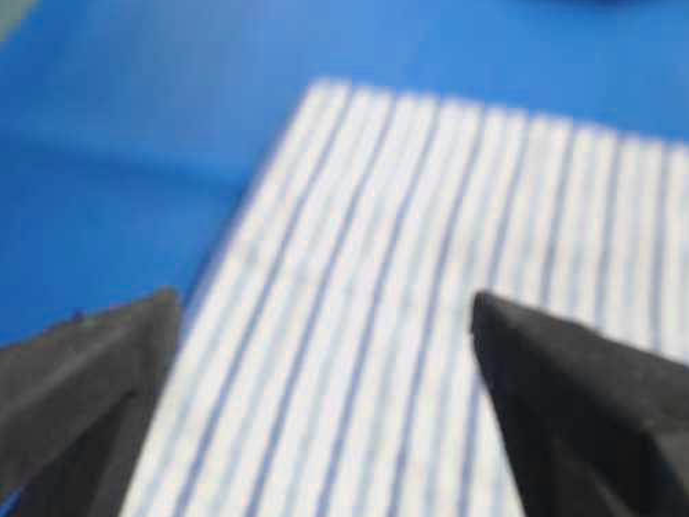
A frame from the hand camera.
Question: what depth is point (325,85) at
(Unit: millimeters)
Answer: 543 mm

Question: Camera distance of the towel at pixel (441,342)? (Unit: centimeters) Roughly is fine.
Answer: 41 cm

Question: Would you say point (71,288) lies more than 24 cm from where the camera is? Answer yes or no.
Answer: yes

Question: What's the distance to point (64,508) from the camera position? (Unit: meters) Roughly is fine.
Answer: 0.13 m

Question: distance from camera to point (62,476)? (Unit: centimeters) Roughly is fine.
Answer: 13 cm

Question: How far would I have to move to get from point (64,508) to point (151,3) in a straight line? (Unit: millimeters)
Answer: 518 mm

